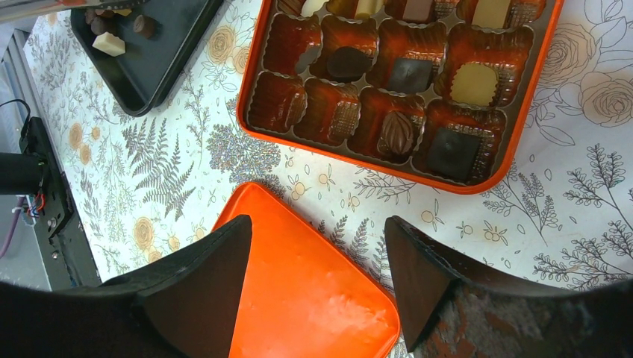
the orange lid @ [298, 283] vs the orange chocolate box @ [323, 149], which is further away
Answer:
The orange lid.
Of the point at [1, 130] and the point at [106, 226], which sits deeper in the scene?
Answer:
The point at [1, 130].
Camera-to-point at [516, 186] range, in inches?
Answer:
Around 8.0 inches.
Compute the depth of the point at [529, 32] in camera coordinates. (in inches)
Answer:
Around 6.4 inches.
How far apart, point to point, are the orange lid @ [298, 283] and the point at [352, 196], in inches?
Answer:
Around 3.5 inches.
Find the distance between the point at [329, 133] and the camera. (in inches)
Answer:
Around 10.2 inches.
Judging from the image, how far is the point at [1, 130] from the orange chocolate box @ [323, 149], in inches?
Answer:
Around 28.8 inches.
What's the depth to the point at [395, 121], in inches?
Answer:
Around 8.9 inches.
